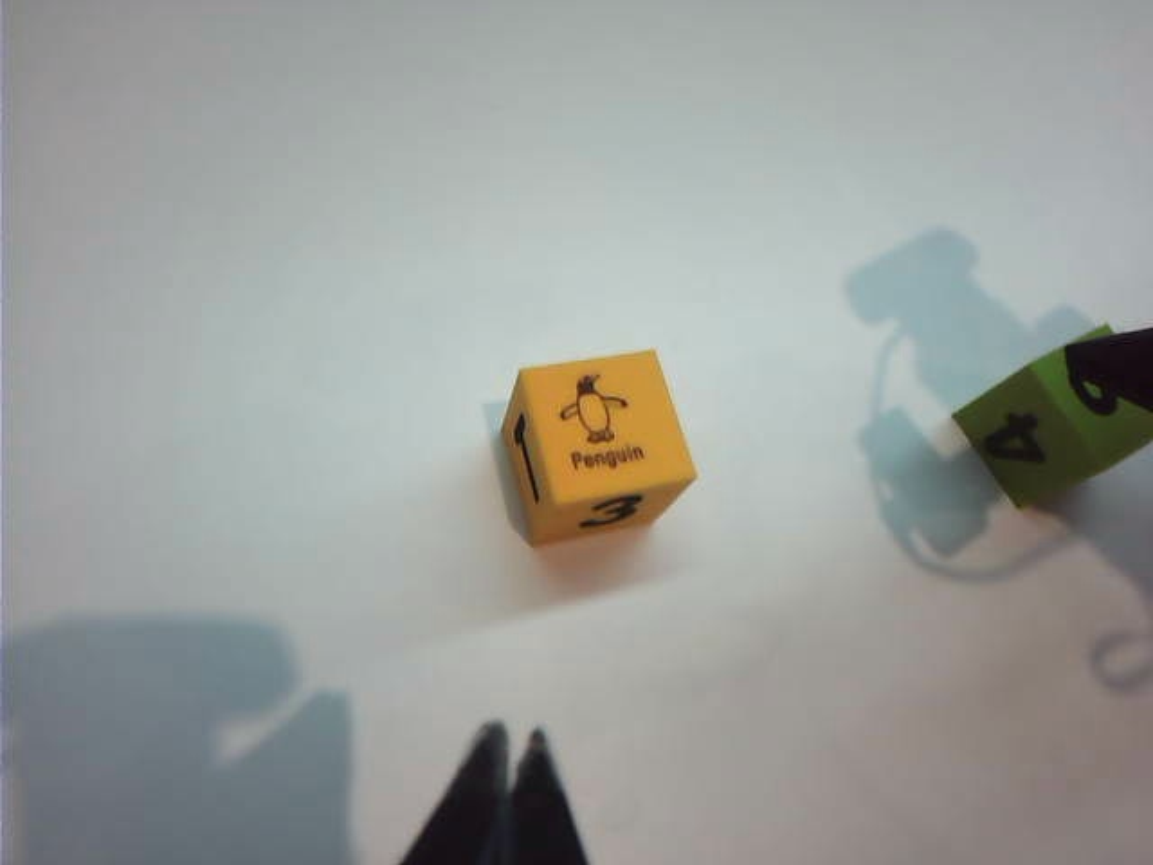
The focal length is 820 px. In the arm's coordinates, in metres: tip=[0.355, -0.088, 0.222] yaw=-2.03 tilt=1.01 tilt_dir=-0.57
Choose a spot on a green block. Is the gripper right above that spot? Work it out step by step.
Green block: at (1063, 415)
Where the gripper would land: (442, 836)
Gap right in the picture ≈ 0.225 m
Gap up in the picture ≈ 0.156 m
Picture right, in the arm's axes = (cos(yaw), sin(yaw)) = (cos(-2.03), sin(-2.03)) = (-0.443, -0.896)
Picture up, in the arm's axes = (-sin(yaw), cos(yaw)) = (0.896, -0.443)
Move = gap right × picture right + gap up × picture up = 0.225 × (-0.443, -0.896) + 0.156 × (0.896, -0.443) = (0.040, -0.271) m
Target = tip + move = (0.355, -0.088) + (0.040, -0.271) = (0.395, -0.359) m
Distance to move = √(0.040² + (-0.271)²) = 0.274 m
Lined up (within 0.02 m)? 0.274 ≥ 0.02, so no
